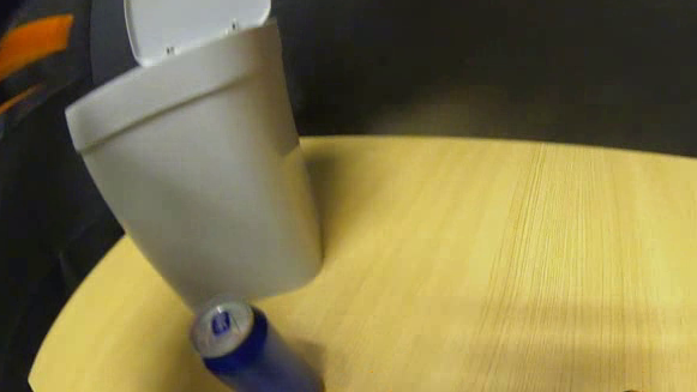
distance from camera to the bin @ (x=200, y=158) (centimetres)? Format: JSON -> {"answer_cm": 31.9}
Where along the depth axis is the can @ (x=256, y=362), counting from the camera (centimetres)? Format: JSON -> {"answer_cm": 20.8}
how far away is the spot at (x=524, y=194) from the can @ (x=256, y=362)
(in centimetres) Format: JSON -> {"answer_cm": 34.7}
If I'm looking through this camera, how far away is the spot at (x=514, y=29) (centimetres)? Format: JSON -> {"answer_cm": 41.5}
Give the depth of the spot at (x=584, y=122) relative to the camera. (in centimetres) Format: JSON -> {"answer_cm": 44.7}
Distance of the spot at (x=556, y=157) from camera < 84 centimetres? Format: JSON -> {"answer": true}
